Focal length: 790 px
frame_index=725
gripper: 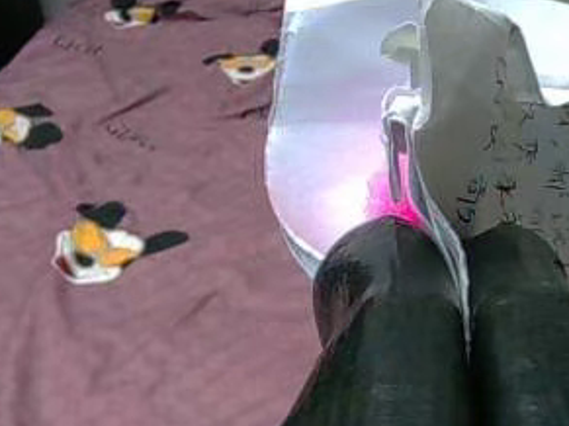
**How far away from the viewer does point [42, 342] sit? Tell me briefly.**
Somewhere near 671 mm.

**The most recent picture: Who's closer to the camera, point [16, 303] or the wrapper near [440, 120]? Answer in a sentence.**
It looks like the wrapper near [440, 120] is nearer.

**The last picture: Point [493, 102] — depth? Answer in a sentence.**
Its depth is about 107 mm.

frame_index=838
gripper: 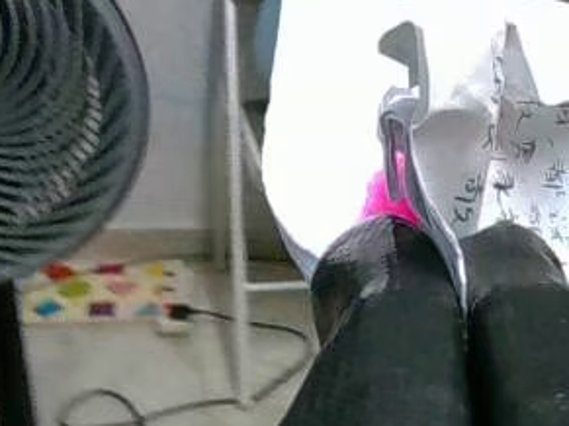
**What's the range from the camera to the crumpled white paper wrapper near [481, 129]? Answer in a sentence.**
That's 106 mm.

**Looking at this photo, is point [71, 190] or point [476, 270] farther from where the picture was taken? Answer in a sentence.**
Point [71, 190] is further.

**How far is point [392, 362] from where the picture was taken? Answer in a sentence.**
I'd say 64 mm.

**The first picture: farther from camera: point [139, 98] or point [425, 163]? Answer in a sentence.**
It's point [139, 98].

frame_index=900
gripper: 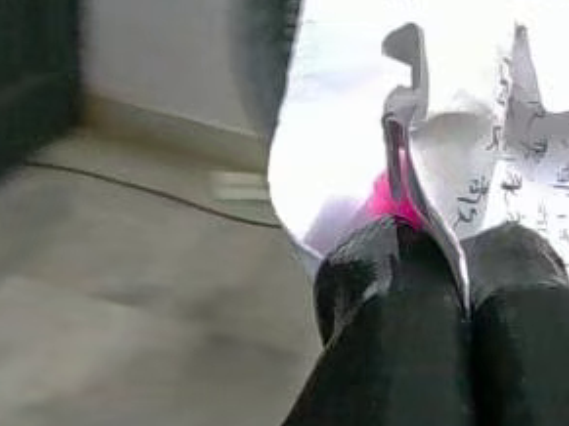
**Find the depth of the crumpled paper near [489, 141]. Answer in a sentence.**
I'd say 103 mm.

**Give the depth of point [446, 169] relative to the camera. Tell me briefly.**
98 mm.

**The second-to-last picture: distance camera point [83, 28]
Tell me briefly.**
531 mm.

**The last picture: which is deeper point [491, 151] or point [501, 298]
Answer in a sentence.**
Point [491, 151] sits farther back.

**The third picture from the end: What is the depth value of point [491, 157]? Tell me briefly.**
109 mm from the camera.

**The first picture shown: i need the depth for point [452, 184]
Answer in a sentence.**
I'd say 106 mm.

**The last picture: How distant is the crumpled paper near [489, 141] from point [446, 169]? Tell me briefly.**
About 9 mm.

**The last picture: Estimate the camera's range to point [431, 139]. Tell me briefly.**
Around 97 mm.

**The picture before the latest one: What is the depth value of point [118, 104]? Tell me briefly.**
551 mm or so.

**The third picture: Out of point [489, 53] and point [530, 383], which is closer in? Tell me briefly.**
Looks like point [530, 383].

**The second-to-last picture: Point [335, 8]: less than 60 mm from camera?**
no

